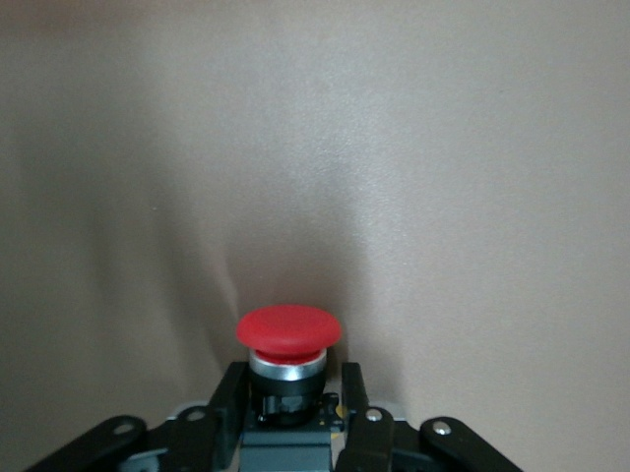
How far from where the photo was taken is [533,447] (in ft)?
0.552

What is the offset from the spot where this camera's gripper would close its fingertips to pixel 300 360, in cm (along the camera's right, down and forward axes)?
(0.4, -2.0, -3.0)

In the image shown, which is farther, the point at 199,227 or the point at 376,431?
the point at 199,227

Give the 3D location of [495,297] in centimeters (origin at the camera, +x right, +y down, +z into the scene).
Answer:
(7.6, 2.5, 16.3)

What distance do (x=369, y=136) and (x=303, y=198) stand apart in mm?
37

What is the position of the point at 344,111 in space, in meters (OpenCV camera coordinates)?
(0.010, -0.052, 0.154)

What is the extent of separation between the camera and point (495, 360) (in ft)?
0.540

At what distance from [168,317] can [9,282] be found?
0.065 meters

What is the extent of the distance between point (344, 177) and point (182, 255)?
0.240 feet

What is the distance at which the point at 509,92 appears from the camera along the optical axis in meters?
0.157

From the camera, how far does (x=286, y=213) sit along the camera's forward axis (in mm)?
156

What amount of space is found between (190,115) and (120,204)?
0.149 ft

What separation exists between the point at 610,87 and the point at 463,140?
0.067 m

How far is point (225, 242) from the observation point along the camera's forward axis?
0.156 metres

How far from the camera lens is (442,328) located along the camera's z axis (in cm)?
16.3

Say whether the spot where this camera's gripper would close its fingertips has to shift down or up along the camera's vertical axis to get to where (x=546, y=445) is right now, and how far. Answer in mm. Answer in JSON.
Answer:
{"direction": "down", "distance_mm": 30}

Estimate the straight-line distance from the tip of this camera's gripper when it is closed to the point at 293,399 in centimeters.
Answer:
3.3

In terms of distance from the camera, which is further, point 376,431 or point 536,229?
point 536,229

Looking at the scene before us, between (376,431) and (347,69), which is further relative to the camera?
(347,69)

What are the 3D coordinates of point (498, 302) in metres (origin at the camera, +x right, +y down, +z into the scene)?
(0.077, 0.027, 0.163)

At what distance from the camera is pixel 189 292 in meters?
0.157

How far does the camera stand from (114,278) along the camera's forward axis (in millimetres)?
155

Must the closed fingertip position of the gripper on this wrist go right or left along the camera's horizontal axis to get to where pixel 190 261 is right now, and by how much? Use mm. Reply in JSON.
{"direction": "left", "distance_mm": 42}

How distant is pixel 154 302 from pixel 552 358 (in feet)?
0.566

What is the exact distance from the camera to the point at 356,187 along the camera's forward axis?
0.157 m
